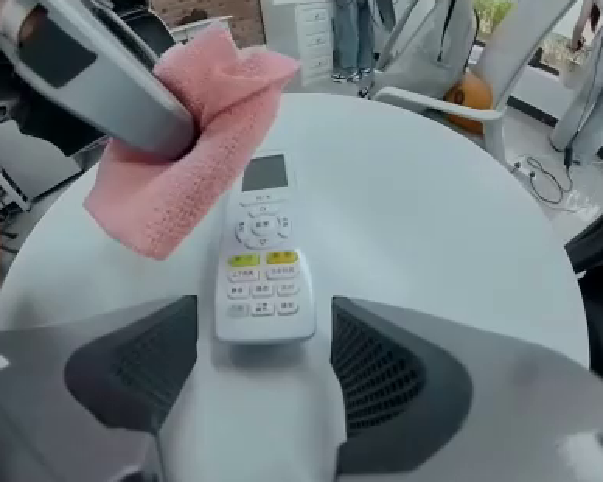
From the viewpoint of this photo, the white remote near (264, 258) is 10.9 cm away.
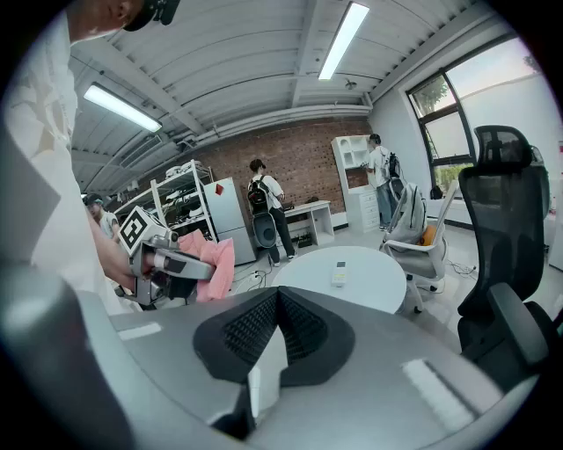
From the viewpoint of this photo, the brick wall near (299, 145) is 249.9 cm away.
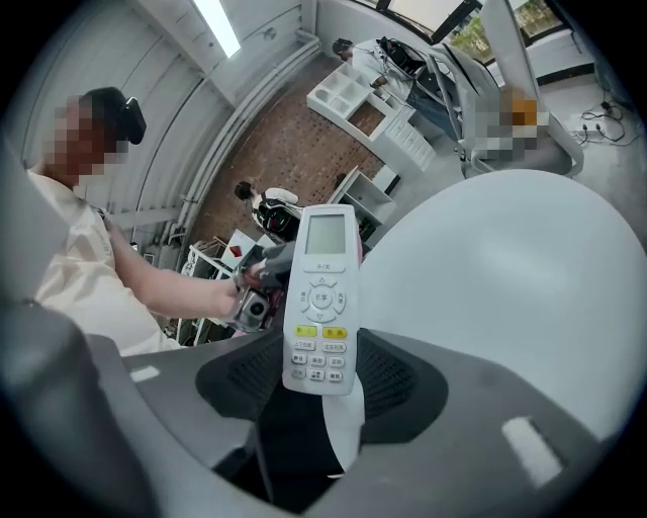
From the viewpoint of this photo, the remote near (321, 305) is 9.7 cm away.
